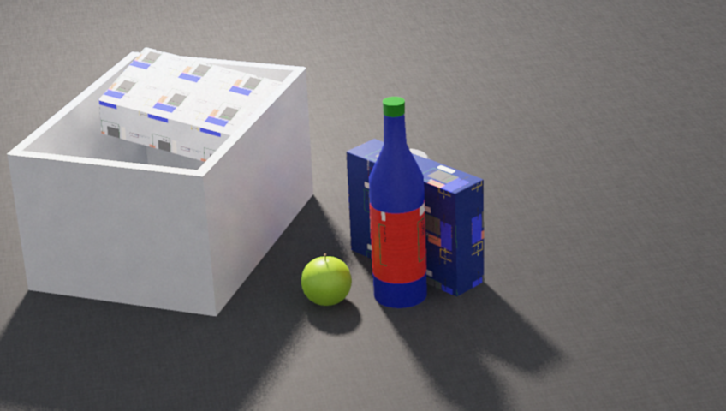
Prompt: Work out how far the box located at x=180, y=104 is from the bottle located at x=397, y=216. In metres, please. Return JSON.
Response: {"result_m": 0.41}

Prompt: Now determine: the bottle located at x=397, y=216 or the point at x=5, y=193, which is farther from the camera? Return JSON.
Response: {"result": "point at x=5, y=193"}

Prompt: Q: distance between the point at x=359, y=327 and the point at x=5, y=193? In metres, please. Return JSON.
Response: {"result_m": 0.75}

